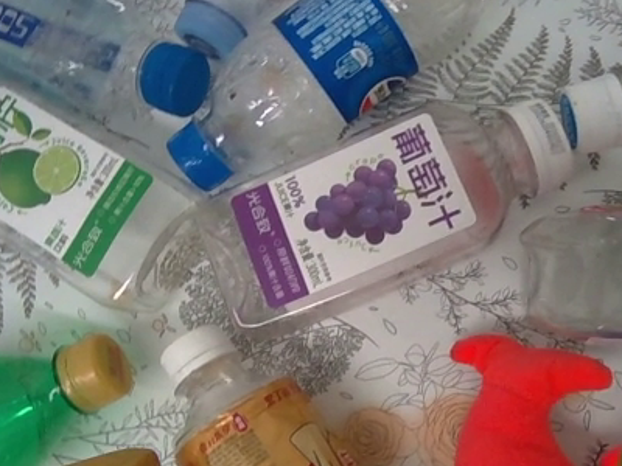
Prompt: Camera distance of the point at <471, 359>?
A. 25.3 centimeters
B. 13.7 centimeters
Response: A

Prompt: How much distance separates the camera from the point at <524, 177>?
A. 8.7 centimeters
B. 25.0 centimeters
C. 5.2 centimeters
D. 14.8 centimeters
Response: B

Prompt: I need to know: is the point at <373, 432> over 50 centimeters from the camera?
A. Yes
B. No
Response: B

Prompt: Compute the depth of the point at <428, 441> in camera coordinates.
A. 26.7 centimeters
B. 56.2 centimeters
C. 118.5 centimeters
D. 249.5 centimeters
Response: A

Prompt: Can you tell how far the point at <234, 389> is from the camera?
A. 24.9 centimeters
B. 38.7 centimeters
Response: A

